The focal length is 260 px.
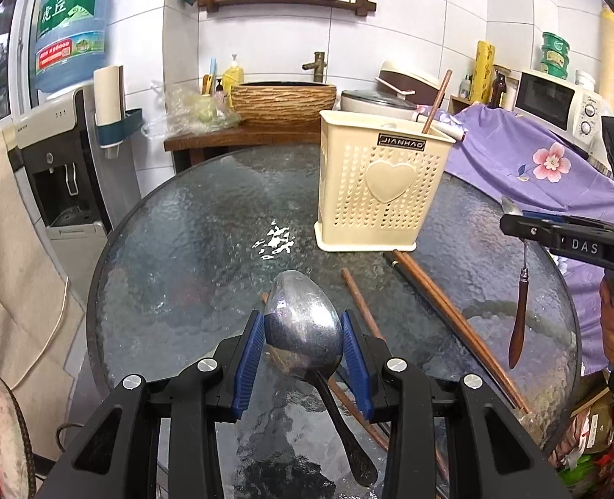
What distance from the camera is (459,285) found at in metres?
0.285

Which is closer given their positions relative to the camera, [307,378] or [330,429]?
[307,378]

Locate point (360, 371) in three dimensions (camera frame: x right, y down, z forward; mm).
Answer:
(18, 41, 79)

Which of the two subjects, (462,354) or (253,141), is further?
(253,141)

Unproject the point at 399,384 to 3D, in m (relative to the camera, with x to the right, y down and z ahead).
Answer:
(0.028, 0.041, 0.068)

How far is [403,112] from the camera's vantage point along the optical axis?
73.8cm

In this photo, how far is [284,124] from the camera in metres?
0.781

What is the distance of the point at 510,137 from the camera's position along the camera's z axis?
729 millimetres

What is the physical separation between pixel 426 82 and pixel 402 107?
31.5 cm

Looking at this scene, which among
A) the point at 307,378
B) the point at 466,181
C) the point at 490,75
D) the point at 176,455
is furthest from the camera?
the point at 490,75

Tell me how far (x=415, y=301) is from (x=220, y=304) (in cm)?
20.5

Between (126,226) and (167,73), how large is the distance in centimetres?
65.2

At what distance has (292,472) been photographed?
132mm

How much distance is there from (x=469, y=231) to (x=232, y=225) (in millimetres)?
383

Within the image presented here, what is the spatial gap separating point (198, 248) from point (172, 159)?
26.90 inches

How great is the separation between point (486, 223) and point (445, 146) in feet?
0.909

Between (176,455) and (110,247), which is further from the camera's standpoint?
(110,247)

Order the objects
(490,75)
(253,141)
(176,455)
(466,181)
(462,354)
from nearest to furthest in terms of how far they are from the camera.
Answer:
(176,455)
(462,354)
(466,181)
(253,141)
(490,75)

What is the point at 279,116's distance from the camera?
75.1 cm

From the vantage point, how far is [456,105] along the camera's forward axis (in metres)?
1.070

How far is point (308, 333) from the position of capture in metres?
0.110

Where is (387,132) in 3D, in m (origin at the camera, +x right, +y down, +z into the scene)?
(0.078, -0.111, 0.222)

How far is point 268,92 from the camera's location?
2.247ft
